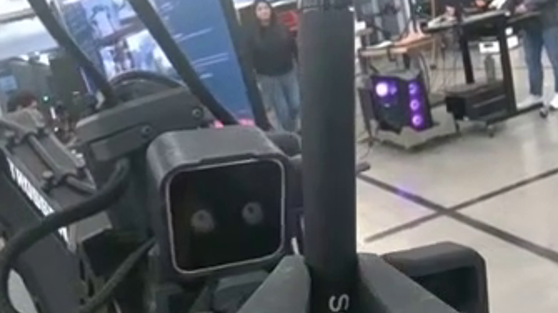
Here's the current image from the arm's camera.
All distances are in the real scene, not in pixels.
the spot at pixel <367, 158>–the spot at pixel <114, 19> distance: 3.80m
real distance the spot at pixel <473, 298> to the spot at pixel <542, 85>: 5.06m
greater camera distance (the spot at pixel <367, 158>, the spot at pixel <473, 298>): the spot at pixel <367, 158>
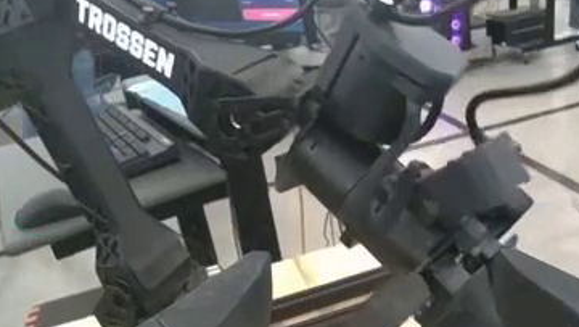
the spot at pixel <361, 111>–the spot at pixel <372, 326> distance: 0.12m
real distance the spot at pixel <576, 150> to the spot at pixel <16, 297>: 2.86m
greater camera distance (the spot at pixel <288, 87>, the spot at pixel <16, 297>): the spot at pixel <16, 297>
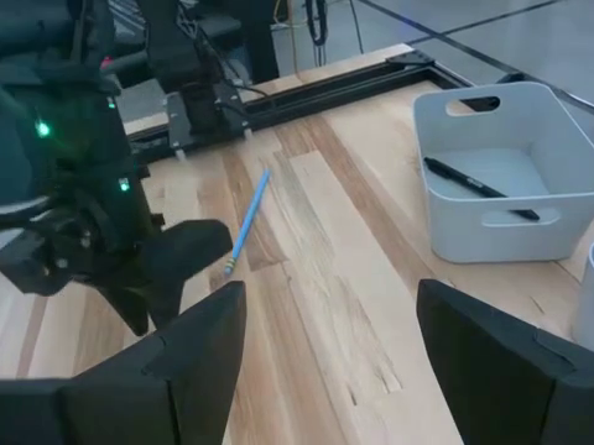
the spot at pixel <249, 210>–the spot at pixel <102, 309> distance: 0.19m
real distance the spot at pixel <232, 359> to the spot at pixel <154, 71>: 0.53m
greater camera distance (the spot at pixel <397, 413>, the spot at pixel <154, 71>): the spot at pixel <154, 71>
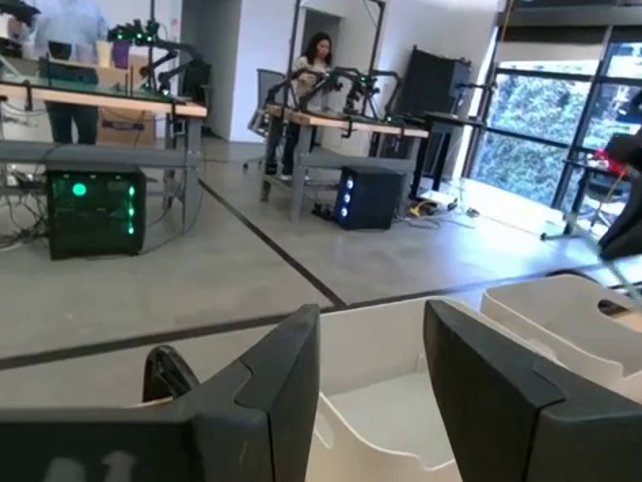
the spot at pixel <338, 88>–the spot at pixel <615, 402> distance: 3.25m
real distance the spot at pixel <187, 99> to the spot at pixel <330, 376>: 2.50m
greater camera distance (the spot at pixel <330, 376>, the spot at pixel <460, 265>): the spot at pixel <460, 265>
